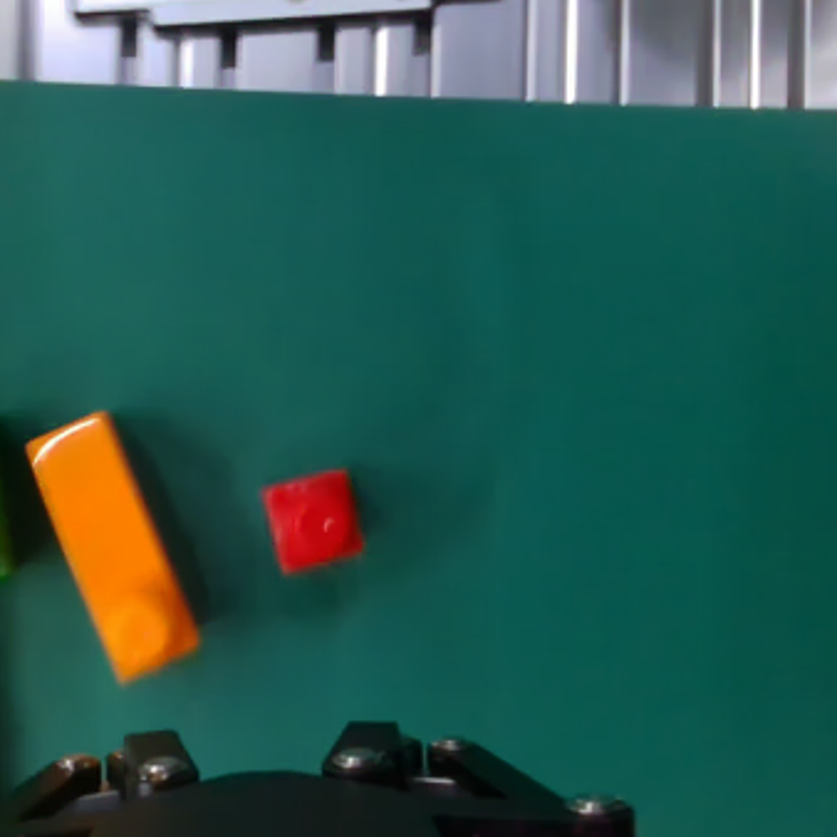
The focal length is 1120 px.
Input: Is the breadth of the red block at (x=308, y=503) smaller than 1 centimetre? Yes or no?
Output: no
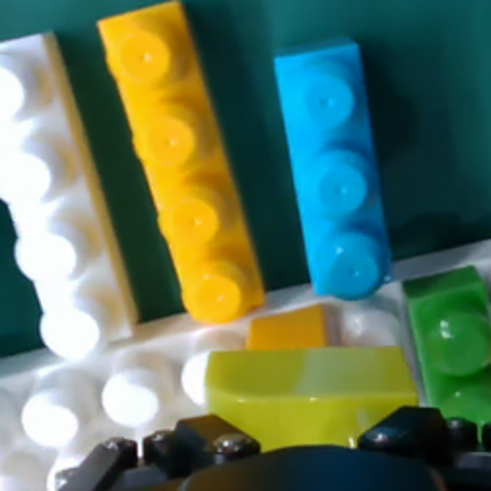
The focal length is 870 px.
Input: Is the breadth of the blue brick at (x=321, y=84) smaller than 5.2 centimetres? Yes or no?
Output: yes
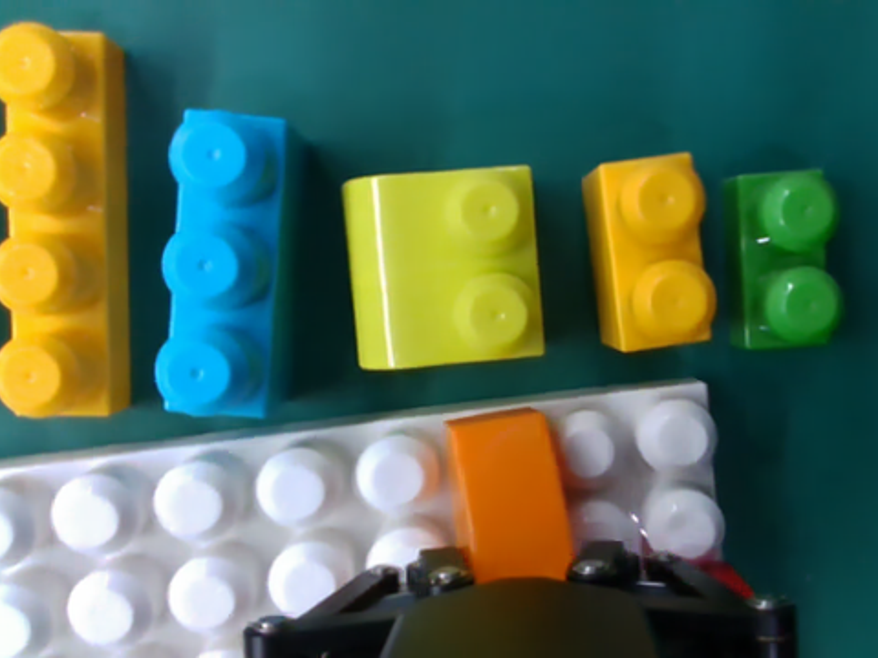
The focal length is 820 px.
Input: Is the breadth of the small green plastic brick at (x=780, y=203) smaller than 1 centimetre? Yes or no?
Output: no
